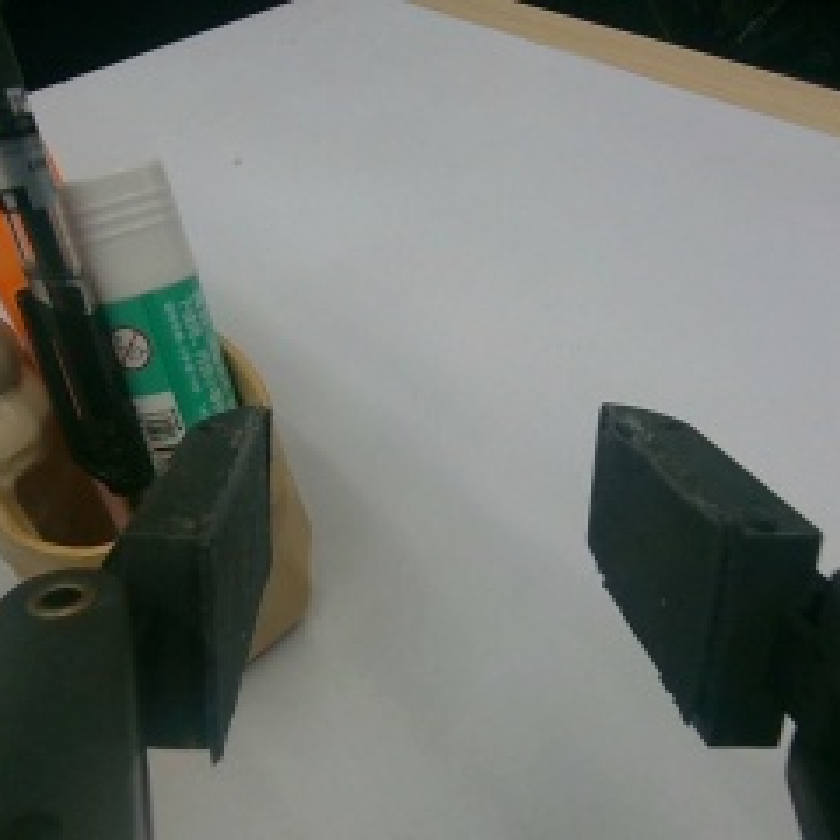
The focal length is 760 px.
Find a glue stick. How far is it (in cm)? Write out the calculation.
Position in the image: (127, 232)
Edges: (108, 328), (205, 297)
Size in the image = √((205 - 108)² + (328 - 297)²) = 102 px
Real size ≈ 2.2 cm
Depth = focal length × real size / size in the image = 760 × 2.2 / 102 = 16.4 cm
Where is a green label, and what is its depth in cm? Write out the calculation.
Position in the image: (162, 341)
Edges: (130, 385), (219, 356)
Size in the image = √((219 - 130)² + (385 - 356)²) = 94 px
Real size ≈ 2.1 cm
Depth = focal length × real size / size in the image = 760 × 2.1 / 94 = 17.0 cm
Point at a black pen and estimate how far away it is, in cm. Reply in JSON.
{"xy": [64, 334], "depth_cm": 15.5}
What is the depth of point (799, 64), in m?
1.672
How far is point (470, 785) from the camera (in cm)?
18.2
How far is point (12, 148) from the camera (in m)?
0.140
